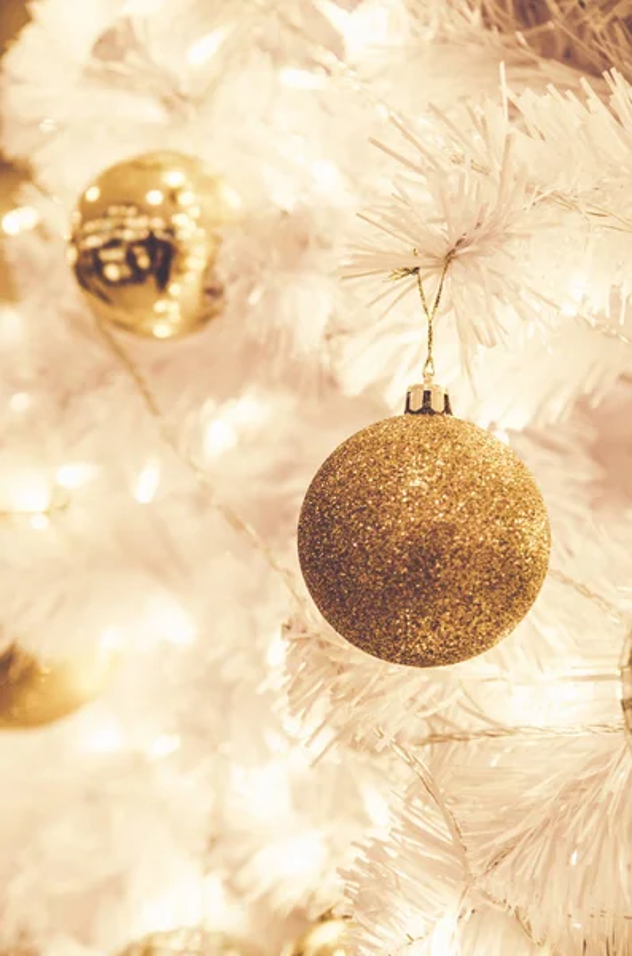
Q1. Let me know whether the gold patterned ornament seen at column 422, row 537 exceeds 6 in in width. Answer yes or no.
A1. no

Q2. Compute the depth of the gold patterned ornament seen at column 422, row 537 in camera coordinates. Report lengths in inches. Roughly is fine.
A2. around 11 in

